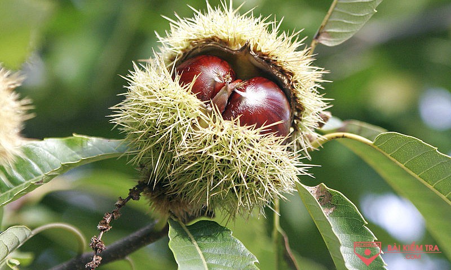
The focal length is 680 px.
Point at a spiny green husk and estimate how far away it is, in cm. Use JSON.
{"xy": [200, 151], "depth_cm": 24.2}
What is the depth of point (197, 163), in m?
0.246
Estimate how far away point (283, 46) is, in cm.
27.6
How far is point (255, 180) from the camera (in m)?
0.251
